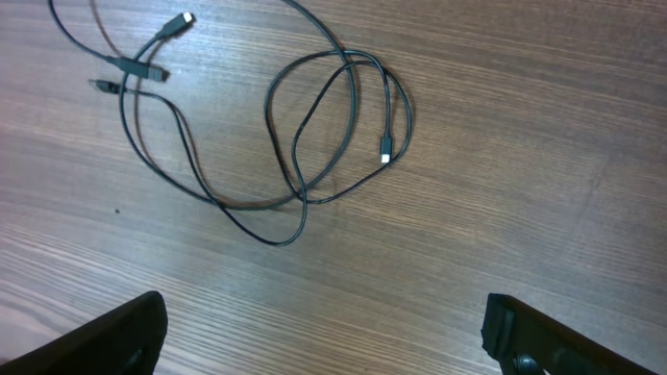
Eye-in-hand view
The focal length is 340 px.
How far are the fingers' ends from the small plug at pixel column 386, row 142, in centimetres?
22.5 cm
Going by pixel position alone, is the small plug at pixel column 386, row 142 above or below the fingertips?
above
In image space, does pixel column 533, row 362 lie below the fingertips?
yes
